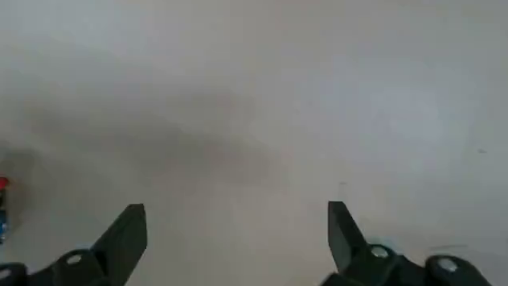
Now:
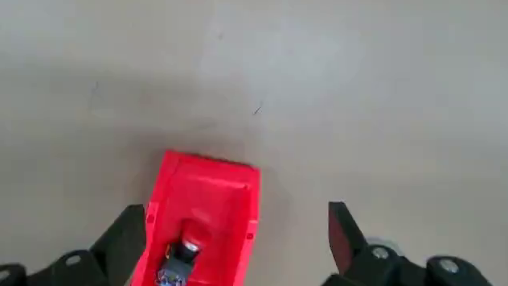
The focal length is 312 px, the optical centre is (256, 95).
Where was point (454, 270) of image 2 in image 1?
on the gripper
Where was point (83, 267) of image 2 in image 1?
on the gripper
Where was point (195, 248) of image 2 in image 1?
out of view
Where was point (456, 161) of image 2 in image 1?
out of view
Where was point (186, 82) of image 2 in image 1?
[438, 196]
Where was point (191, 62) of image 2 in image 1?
[446, 175]
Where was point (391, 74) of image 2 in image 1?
out of view
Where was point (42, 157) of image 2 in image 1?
[276, 253]
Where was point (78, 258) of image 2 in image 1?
on the gripper
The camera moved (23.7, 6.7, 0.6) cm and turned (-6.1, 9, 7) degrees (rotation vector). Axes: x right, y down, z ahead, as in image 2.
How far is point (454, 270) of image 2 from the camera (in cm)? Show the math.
Match in image 1: it moves with the camera, so can't triangulate
Estimated depth: about 8.7 cm
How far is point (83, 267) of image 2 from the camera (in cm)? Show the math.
Match in image 1: it moves with the camera, so can't triangulate
Estimated depth: about 9.2 cm
